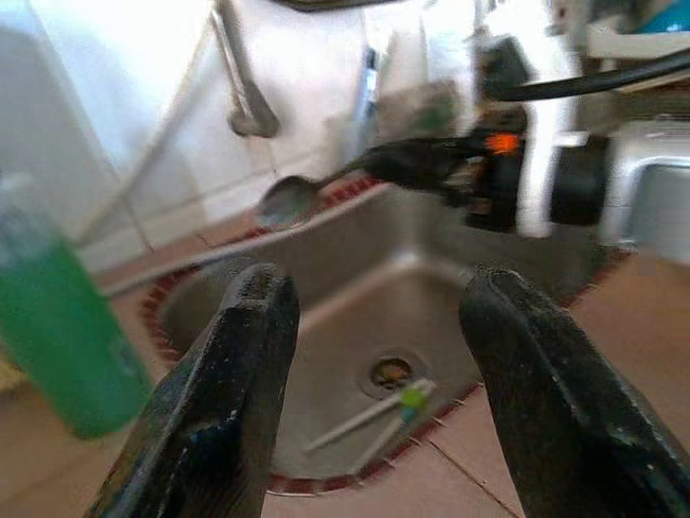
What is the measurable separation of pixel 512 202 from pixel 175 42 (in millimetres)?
411

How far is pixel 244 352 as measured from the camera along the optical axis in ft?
0.22

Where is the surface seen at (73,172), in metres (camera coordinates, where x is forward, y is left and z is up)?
(0.449, 0.285, 0.085)

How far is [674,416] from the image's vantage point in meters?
0.24

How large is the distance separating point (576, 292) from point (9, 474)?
41.1 cm

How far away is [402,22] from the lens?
0.64 metres

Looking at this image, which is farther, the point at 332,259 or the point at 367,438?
the point at 332,259

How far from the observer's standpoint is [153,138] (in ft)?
1.58

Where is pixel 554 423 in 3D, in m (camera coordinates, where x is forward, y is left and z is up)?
(0.065, -0.031, -0.025)

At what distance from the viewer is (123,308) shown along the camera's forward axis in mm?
426

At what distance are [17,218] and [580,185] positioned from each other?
28.9cm

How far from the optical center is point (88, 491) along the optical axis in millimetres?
259

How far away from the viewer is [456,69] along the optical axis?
621 millimetres

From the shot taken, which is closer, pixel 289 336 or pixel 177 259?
pixel 289 336

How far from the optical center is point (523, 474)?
75 mm

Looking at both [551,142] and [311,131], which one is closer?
[551,142]

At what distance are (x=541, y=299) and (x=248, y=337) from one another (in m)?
0.06

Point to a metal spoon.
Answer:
(288, 199)
